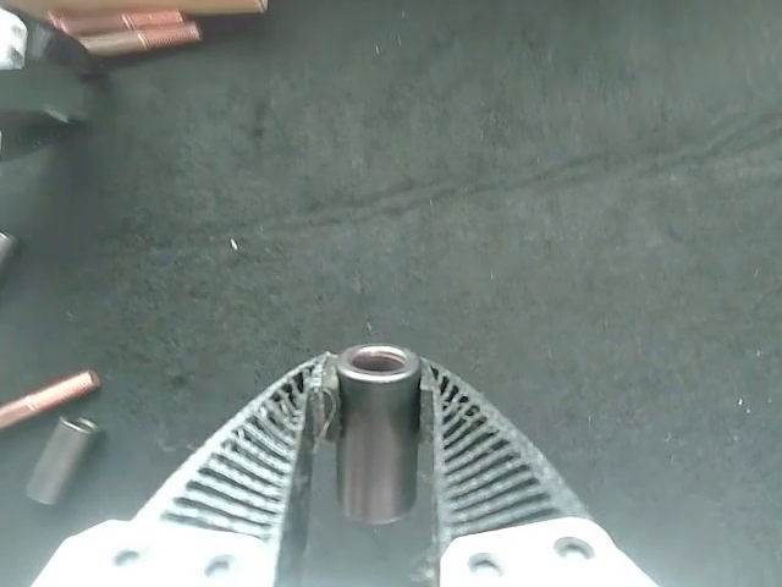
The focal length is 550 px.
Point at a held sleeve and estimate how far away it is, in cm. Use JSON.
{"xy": [376, 442], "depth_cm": 12.4}
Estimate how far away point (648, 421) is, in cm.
21.3
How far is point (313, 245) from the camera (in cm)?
25.3
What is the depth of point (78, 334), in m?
0.26
